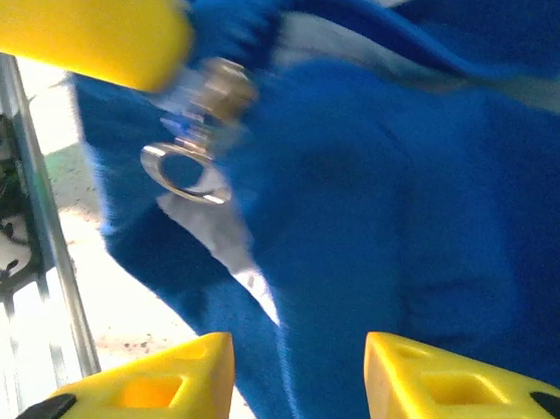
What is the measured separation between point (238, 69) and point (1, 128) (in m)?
0.419

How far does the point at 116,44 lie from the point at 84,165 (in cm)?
31.1

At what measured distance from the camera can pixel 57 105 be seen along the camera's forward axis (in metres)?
0.401

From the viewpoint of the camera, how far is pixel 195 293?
0.847 ft

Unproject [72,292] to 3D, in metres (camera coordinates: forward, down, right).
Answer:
(0.291, 0.061, -0.151)

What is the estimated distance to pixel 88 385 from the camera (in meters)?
0.068

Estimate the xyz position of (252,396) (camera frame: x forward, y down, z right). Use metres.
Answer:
(0.221, 0.105, -0.015)

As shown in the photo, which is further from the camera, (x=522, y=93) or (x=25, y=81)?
(x=25, y=81)

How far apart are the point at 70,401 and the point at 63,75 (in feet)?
1.421

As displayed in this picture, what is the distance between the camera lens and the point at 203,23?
7.5 centimetres

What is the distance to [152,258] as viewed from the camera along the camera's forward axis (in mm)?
256

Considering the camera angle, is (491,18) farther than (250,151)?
Yes

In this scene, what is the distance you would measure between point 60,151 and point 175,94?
340 mm

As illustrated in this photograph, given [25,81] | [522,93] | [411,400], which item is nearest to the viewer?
[411,400]

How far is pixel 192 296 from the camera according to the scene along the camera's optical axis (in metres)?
0.258

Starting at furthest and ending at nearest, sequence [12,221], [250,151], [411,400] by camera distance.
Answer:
[12,221]
[250,151]
[411,400]

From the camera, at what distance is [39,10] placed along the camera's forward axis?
0.206 ft

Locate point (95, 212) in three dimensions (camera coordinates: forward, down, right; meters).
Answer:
(0.320, 0.002, -0.149)

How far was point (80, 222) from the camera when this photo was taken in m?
0.320

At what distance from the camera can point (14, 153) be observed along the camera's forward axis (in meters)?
0.378

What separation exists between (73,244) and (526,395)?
0.321m

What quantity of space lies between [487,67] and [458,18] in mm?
48

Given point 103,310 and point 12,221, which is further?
point 12,221
